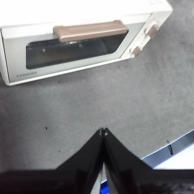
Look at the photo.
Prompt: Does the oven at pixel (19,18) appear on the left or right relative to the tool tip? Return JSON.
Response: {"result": "left"}

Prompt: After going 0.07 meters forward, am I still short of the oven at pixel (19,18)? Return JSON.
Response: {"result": true}

